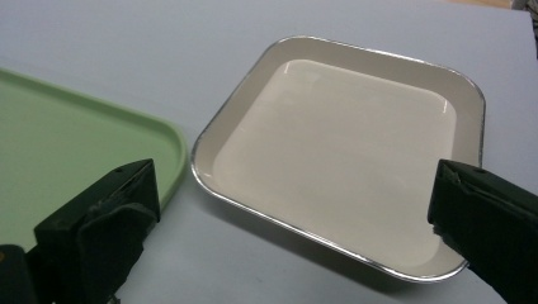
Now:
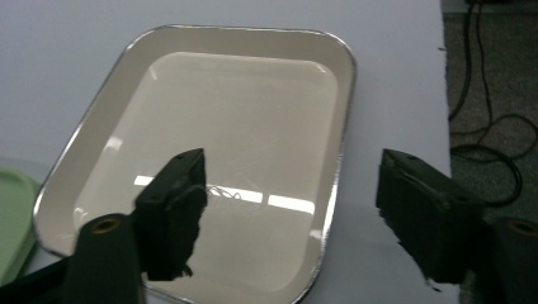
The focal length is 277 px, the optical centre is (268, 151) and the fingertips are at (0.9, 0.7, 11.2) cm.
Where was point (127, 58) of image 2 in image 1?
[269, 55]
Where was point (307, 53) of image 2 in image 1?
[432, 84]
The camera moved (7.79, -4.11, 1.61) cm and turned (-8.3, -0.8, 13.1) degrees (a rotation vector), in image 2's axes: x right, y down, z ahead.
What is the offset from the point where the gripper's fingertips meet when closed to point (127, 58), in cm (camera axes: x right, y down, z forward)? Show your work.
Same point in image 1: (269, 55)
Lens distortion: small
Corrected for the turn = (269, 55) rotated by (8.3, 0.8, -13.1) degrees = (245, 10)
Shift in x = 245 - 127 = 118 px
Pixels from centre = 245 - 268 = -23 px
Depth = (focal length · move right - pixels from centre · move ahead) / shift = (277 · 7.79 - (-23) · 1.61) / 118 = (2157.83 - (-37.03)) / 118 = 2194.86 / 118 = 18.6 cm
Right of the camera = (x - centre x) · depth / focal length = (127 - 268) · 18.6 / 277 = -9.5 cm
Down from the camera = (y - centre y) · depth / focal length = (58 - 151) · 18.6 / 277 = -6.2 cm
Offset = (right, down, depth) - fingertips = (-9.5, -6.2, 18.6) - (0.9, 0.7, 11.2) = (-10.4, -6.9, 7.4) cm
Between the fingers? no
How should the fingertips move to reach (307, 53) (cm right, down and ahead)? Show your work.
Same point in image 1: (432, 84)
Lens distortion: small
Corrected for the turn = (432, 84) rotated by (8.3, 0.8, -13.1) degrees = (421, 0)
Shift in x = 421 - 307 = 114 px
Pixels from centre = 421 - 268 = 153 px
Depth = (focal length · move right - pixels from centre · move ahead) / shift = (277 · 7.79 - 153 · 1.61) / 114 = (2157.83 - 246.33) / 114 = 1911.5 / 114 = 16.8 cm
Right of the camera = (x - centre x) · depth / focal length = (307 - 268) · 16.8 / 277 = 2.4 cm
Down from the camera = (y - centre y) · depth / focal length = (53 - 151) · 16.8 / 277 = -5.9 cm
Offset = (right, down, depth) - fingertips = (2.4, -5.9, 16.8) - (0.9, 0.7, 11.2) = (1.5, -6.6, 5.6) cm
Between the fingers? no
